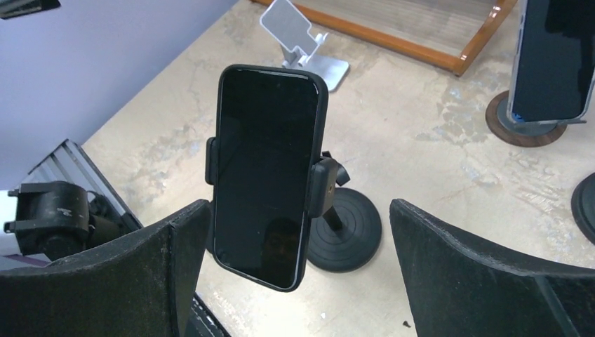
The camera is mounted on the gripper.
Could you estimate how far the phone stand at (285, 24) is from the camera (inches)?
18 inches.

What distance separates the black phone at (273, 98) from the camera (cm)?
19 centimetres.

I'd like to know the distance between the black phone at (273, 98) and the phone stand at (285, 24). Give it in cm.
33 centimetres.

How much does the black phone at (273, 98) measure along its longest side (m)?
0.15 metres.

